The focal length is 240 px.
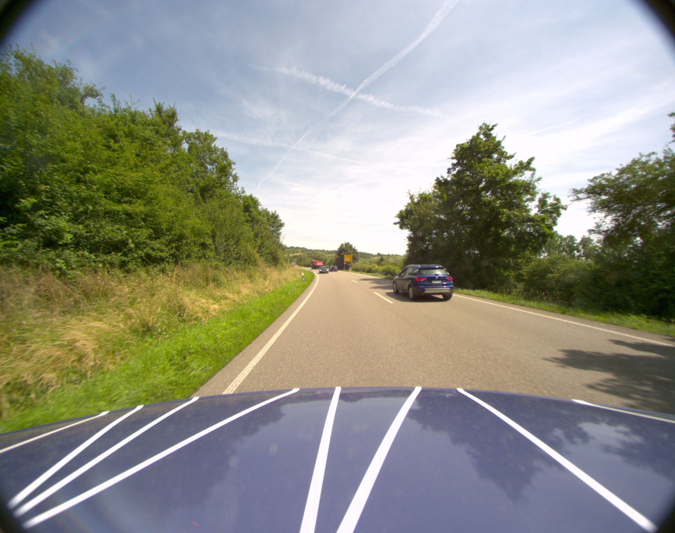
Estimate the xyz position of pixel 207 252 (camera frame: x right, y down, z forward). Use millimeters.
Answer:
(-7212, -940, 13018)

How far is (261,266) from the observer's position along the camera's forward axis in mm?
21552

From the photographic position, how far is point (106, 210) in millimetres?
7286

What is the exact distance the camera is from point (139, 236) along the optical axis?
8.45 meters

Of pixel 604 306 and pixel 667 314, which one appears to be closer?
pixel 667 314

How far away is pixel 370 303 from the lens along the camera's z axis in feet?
34.4

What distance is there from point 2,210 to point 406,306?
39.1 feet

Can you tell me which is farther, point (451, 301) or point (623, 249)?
point (623, 249)

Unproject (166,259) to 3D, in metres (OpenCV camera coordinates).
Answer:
(-6.41, -0.34, 8.79)

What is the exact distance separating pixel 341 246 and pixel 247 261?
177ft

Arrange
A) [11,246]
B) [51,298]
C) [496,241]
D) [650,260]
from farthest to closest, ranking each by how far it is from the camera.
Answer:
[496,241], [650,260], [51,298], [11,246]

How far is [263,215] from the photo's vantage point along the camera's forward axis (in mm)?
45286

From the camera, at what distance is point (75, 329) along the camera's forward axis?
4948 mm

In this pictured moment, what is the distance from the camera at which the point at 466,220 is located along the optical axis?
633 inches

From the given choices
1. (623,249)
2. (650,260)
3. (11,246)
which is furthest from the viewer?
(623,249)

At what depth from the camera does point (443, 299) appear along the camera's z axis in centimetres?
775

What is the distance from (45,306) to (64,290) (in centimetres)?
63

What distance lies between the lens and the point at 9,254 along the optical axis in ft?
17.2

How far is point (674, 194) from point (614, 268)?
95.5 inches

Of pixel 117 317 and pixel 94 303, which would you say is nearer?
pixel 117 317

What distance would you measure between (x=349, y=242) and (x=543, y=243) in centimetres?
6130

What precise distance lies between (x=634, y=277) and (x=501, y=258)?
6.24 meters

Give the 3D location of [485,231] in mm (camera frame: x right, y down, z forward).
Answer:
(9006, -2334, 14583)
